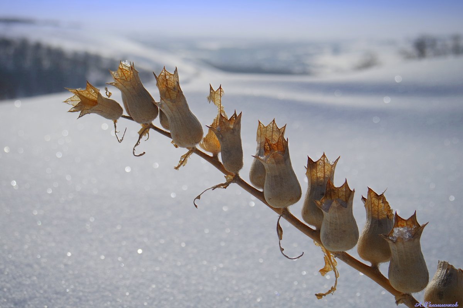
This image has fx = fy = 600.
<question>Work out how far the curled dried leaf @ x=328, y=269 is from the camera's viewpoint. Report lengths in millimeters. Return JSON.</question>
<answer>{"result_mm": 193}</answer>
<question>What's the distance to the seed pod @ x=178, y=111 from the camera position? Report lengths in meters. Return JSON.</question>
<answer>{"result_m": 0.179}</answer>
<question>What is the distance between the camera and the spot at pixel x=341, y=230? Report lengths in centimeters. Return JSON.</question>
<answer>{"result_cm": 16.9}</answer>
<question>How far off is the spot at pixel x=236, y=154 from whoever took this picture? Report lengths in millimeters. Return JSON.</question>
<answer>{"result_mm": 182}</answer>
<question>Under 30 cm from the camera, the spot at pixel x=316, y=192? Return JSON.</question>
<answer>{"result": true}</answer>
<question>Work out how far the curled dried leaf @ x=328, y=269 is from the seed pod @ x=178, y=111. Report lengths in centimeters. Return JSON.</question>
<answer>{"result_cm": 7.0}</answer>
